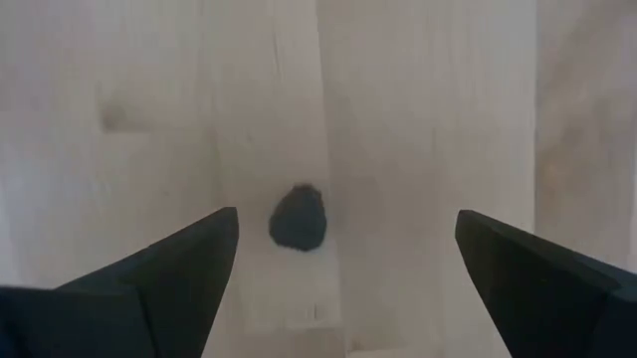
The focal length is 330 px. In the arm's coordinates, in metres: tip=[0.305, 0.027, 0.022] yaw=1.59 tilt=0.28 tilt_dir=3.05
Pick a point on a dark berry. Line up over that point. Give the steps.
Dark berry: pixel (299, 220)
Where the gripper would land: (341, 214)
Gap right in the image ≈ -0.018 m
Gap up in the image ≈ -0.002 m
Image right, in the arm's axes = (cos(yaw), sin(yaw)) = (cos(1.59), sin(1.59)) = (-0.019, 1.000)
Image up, in the arm's axes = (-sin(yaw), cos(yaw)) = (-1.000, -0.019)
Move = gap right × image right + gap up × image up = -0.018 × (-0.019, 1.000) + (-0.002) × (-1.000, -0.019) = (0.002, -0.018) m
New position = tip + move = (0.305, 0.027) + (0.002, -0.018) = (0.307, 0.009) m
Distance to move = √(0.002² + (-0.018)²) = 0.018 m
Lined up before the move (within 0.02 m)? 0.018 < 0.02, so yes
